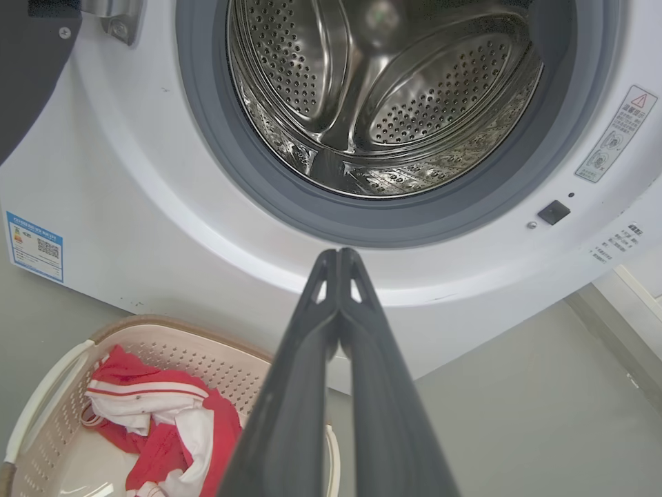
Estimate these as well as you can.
Estimate the distance from the camera to pixel (340,148). (in inches)

Somewhere near 28.8 in.

At what distance from the camera does pixel (29,114) appear (inches)?

Estimated at 9.3 in.

Pixel (629,290) — depth (inches)?

That's 57.4 in.

distance camera pixel (512,472)
(in inches)

That's 27.7 in.

